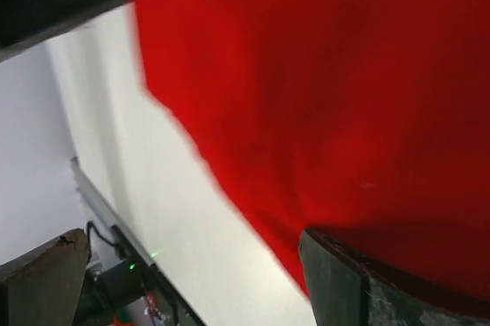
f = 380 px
**Can you tell me the distance from the gripper's fingers to the red cloth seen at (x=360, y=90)? Use a full sentence.**
Right now, the red cloth is 8.1 cm from the gripper tips.

